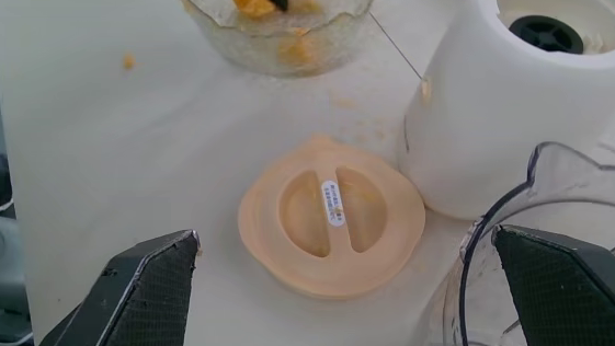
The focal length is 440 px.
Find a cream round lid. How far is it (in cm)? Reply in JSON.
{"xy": [331, 219], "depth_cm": 29.9}
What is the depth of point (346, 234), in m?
0.294
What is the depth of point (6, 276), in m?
0.421
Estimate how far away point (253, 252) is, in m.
0.291
